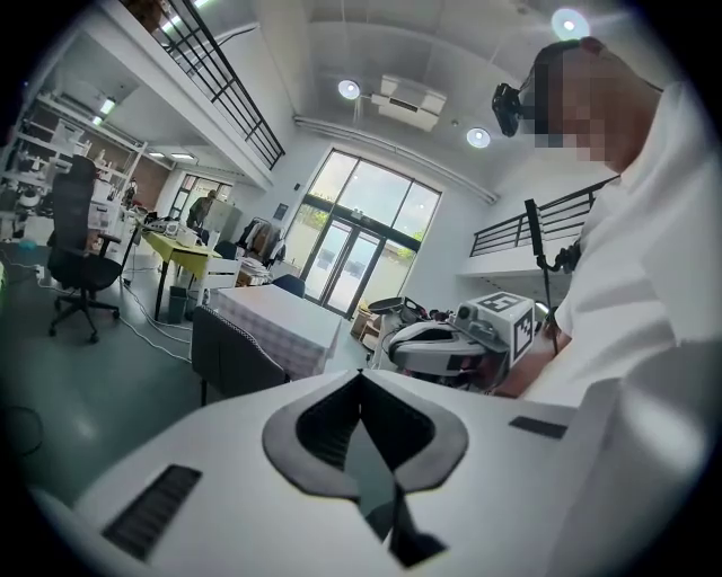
### how far away is pixel x=260, y=255 from the camera in this shot
Answer in m.
3.69 meters

### Along the viewing direction, how far away is pixel x=282, y=241 in m?
3.85 meters

### Report the depth value at pixel x=416, y=287. Answer in m.
4.26 meters

### Given 9.4 meters, is pixel x=385, y=224 nearer the camera than that?
Yes

### How far into the scene is pixel x=337, y=163, counting from the camera in m?
4.23 meters

### How much distance separates the camera from pixel x=487, y=169 in m?
3.69 meters

### Camera distance of pixel x=288, y=189 in m?
4.06 meters

